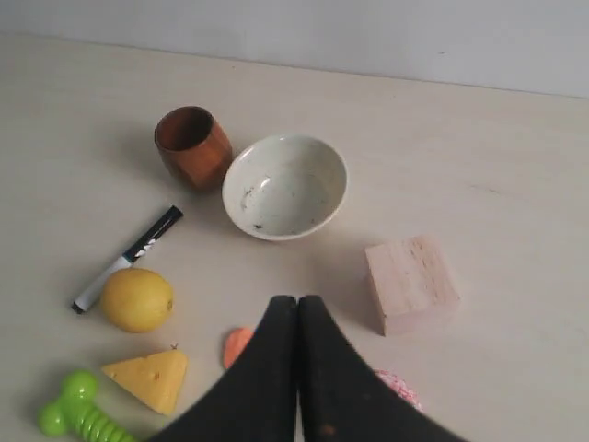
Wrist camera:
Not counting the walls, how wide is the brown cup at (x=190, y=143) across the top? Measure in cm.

6.0 cm.

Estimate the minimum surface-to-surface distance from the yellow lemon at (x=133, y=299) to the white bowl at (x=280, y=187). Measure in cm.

8.4 cm.

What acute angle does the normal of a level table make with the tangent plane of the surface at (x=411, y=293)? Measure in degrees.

89°.

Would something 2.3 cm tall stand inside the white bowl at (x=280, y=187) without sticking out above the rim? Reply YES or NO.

YES.

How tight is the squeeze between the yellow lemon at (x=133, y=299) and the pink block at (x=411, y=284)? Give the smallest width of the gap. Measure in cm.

18.5 cm.

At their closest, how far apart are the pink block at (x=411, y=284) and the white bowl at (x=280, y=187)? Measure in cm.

5.3 cm.

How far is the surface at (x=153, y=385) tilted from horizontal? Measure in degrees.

7°.

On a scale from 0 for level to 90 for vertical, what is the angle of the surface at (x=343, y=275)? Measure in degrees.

0°.

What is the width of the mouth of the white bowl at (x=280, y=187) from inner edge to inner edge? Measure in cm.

11.9 cm.

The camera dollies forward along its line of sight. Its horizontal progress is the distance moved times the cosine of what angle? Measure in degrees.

59°.

